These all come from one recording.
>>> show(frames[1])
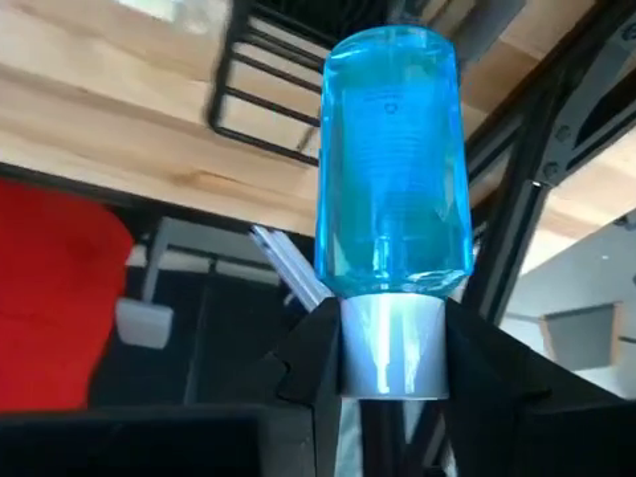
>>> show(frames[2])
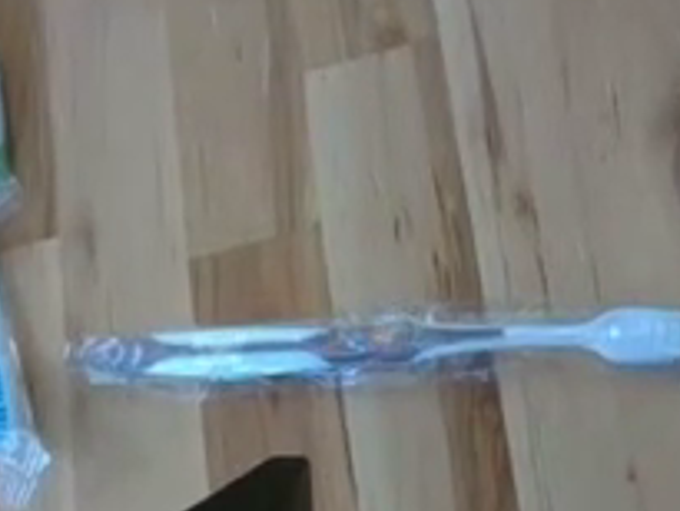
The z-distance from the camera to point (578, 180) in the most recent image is 294 millimetres.
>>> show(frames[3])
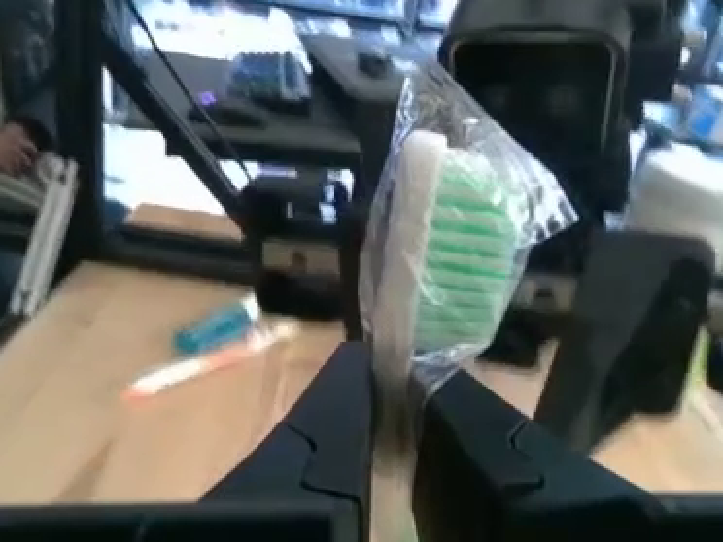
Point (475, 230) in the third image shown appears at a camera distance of 87 millimetres.
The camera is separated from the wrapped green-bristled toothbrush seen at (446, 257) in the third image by 88 millimetres.
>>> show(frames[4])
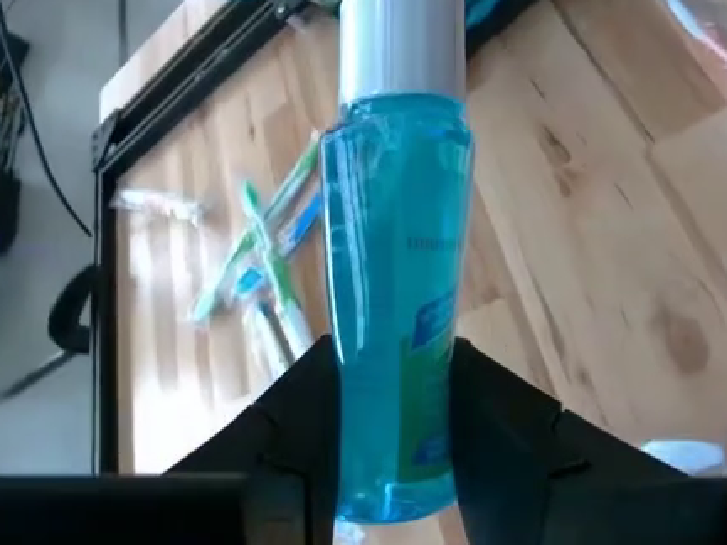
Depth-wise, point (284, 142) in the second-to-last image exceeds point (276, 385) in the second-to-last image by 419 millimetres.
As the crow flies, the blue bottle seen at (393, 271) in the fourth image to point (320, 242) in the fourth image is 338 millimetres.
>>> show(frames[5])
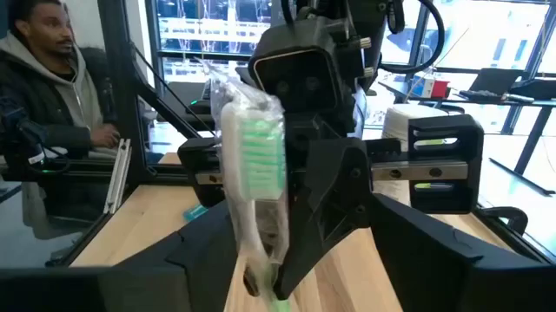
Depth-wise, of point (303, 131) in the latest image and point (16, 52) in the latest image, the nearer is point (303, 131) in the latest image.
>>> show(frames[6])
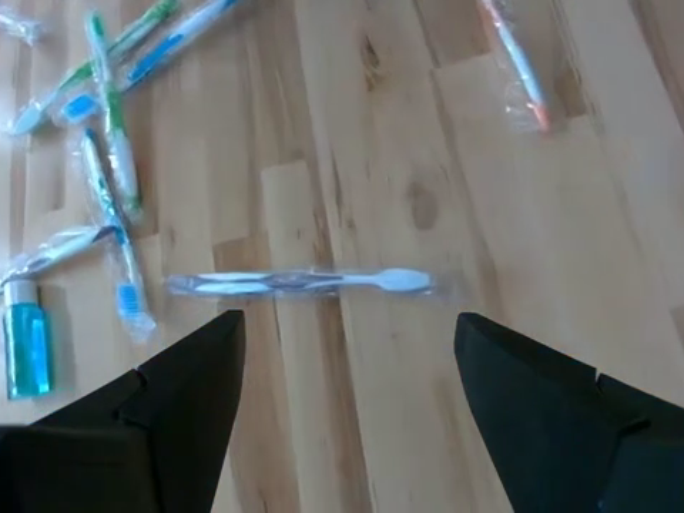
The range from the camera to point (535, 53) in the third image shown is 170 millimetres.
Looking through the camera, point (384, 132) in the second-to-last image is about 528 millimetres away.
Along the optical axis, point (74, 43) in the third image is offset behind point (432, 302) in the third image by 452 millimetres.
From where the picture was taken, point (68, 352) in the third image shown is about 510 millimetres away.
